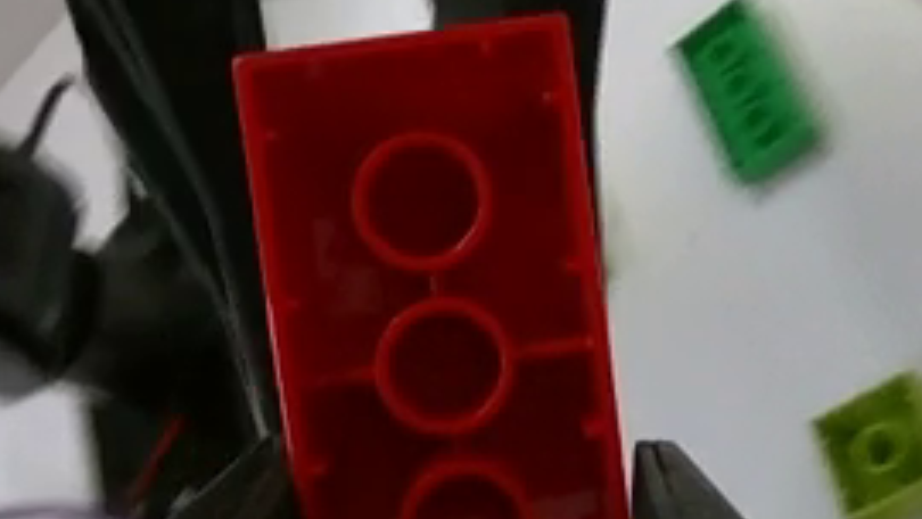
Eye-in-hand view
Which way should I slide the crop box to centre the green brick seen at 752,100, right or left? Answer in JSON.

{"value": "right"}

Nudging the green brick seen at 752,100 so it sits nearer the image's vertical centre line means moving it which way, right or left? Answer in JSON.

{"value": "left"}

